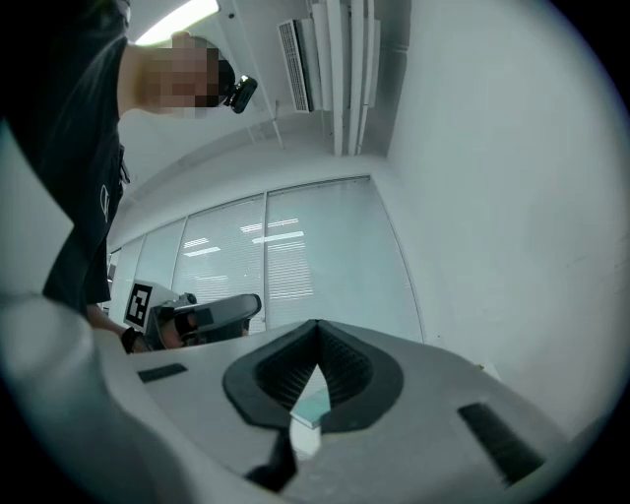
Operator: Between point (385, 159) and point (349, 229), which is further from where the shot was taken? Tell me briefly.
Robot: Farther: point (385, 159)
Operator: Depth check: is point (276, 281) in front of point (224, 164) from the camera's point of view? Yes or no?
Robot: Yes
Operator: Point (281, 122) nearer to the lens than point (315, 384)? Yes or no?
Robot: No
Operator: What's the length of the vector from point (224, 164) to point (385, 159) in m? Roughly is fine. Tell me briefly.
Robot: Around 2.3 m.
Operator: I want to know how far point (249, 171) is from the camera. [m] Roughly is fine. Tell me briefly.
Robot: Depth: 1.7 m.
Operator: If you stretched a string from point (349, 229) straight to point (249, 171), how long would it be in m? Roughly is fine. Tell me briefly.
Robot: That's roughly 1.5 m.
